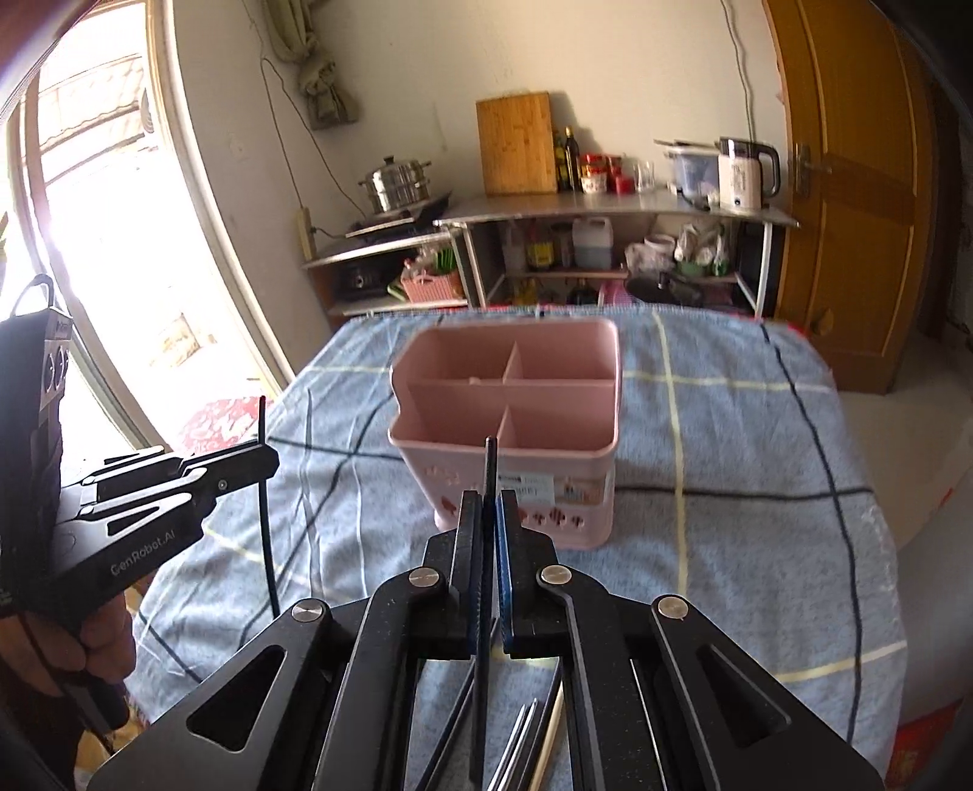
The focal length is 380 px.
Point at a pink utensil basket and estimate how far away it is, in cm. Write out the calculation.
Position in the image: (535, 386)
Edges: (392, 425), (618, 435)
Apparent size = √((618 - 392)² + (435 - 425)²) = 226 px
True size ≈ 15.4 cm
Depth = focal length × true size / apparent size = 380 × 15.4 / 226 = 25.9 cm
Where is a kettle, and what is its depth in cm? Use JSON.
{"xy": [741, 174], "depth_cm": 72.8}
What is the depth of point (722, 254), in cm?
114.9
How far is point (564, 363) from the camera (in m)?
0.267
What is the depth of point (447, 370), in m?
0.297
